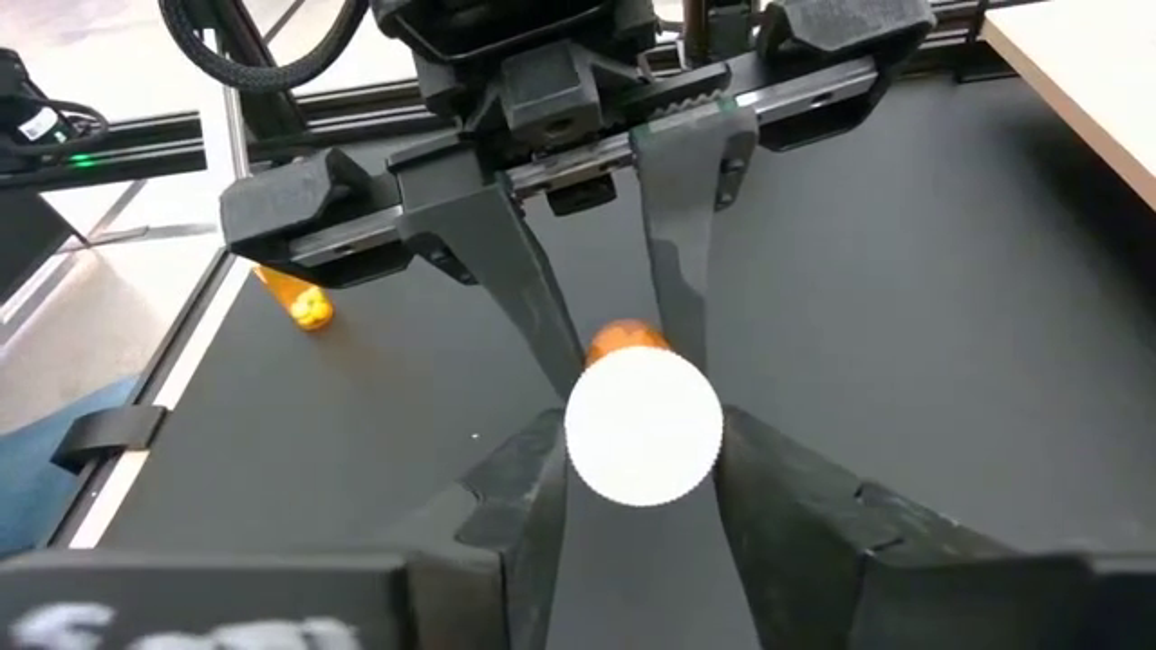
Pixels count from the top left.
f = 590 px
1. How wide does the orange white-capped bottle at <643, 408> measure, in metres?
Around 0.025 metres.
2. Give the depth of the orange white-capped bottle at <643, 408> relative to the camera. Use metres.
Around 0.095 metres.
